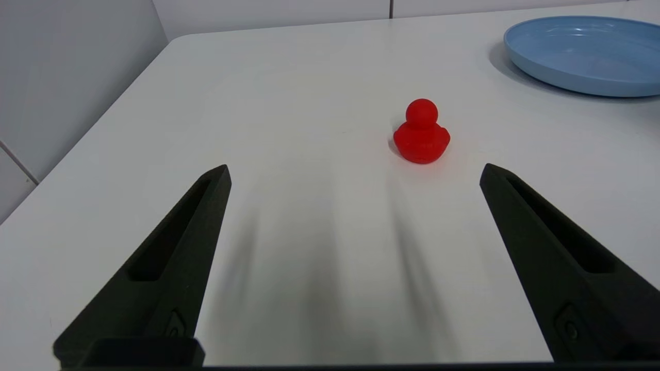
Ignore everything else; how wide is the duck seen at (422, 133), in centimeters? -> Roughly 4.1 centimeters.
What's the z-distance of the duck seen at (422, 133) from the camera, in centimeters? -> Close to 27.0 centimeters.
